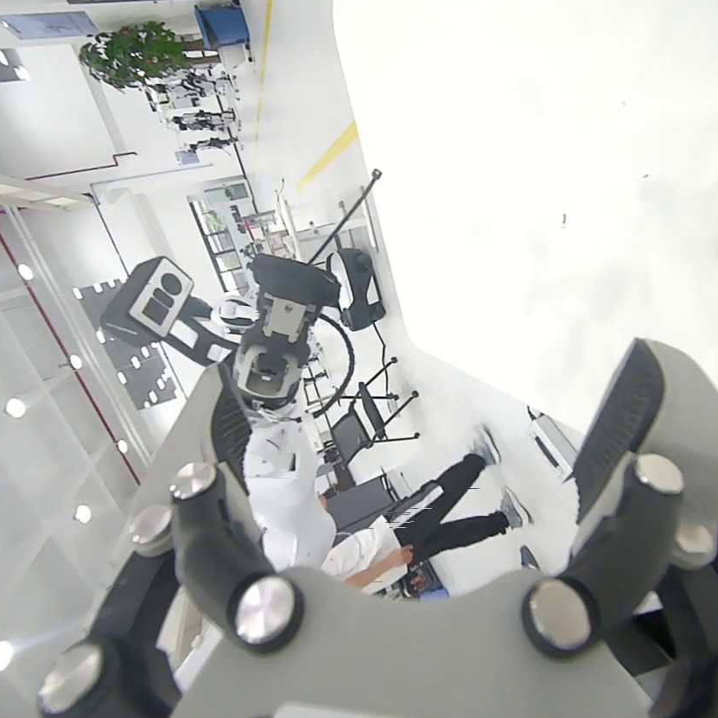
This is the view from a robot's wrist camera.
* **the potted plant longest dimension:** 109 cm
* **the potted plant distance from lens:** 419 cm
